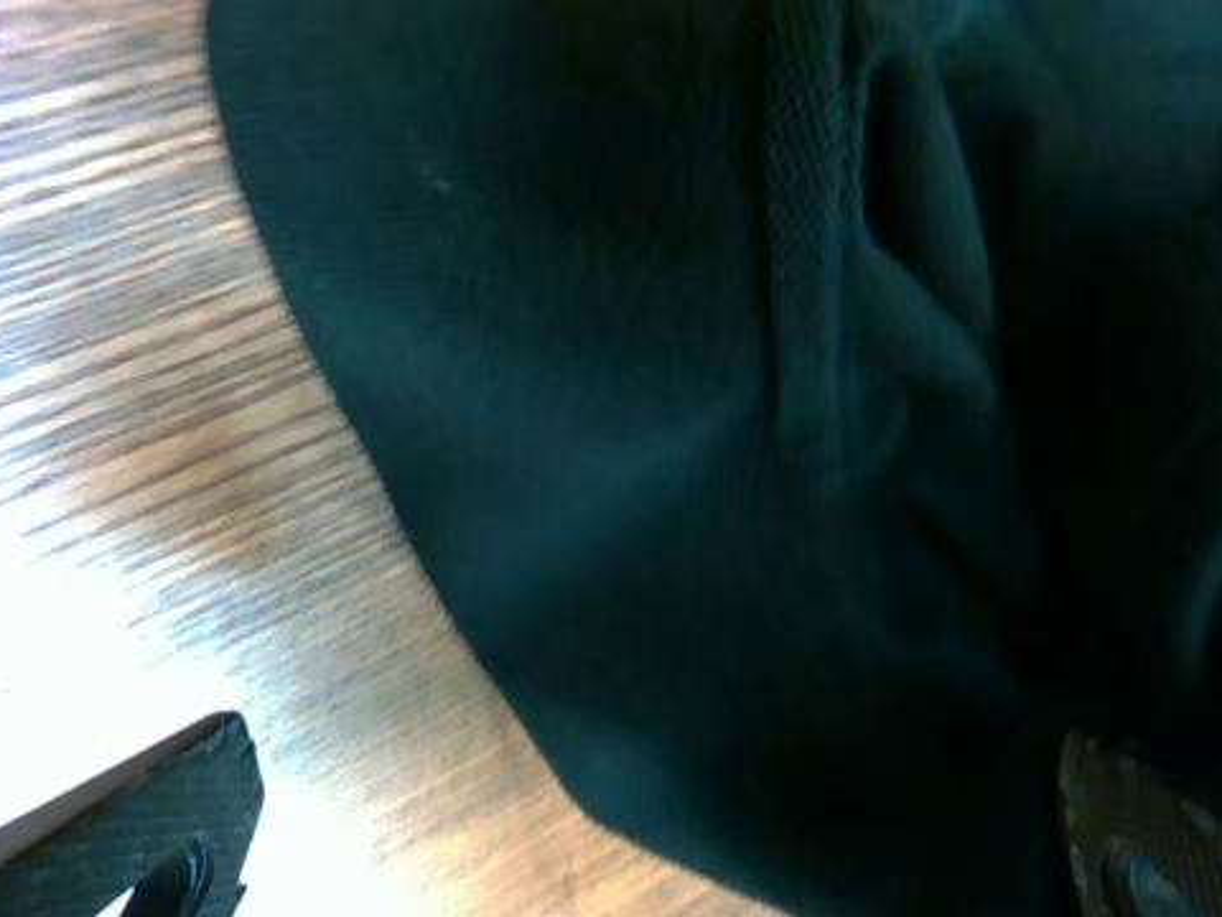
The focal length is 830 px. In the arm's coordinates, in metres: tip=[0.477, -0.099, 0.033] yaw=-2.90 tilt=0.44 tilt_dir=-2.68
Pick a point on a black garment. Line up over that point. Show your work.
Black garment: at (897, 357)
Where the gripper would land: (548, 590)
Gap right in the picture: about 0.056 m
Gap up in the picture: about 0.035 m
Picture right, in the arm's axes = (cos(yaw), sin(yaw)) = (cos(-2.90), sin(-2.90)) = (-0.971, -0.239)
Picture up, in the arm's axes = (-sin(yaw), cos(yaw)) = (0.239, -0.971)
Move = gap right * picture right + gap up * picture up = 0.056 * (-0.971, -0.239) + 0.035 * (0.239, -0.971) = (-0.046, -0.047) m
New position = tip + move = (0.477, -0.099) + (-0.046, -0.047) = (0.431, -0.146) m
Length of the move = sqrt((-0.046)^2 + (-0.047)^2) = 0.066 m
Lined up before moving (within 0.02 m)? 0.066 >= 0.02, so no
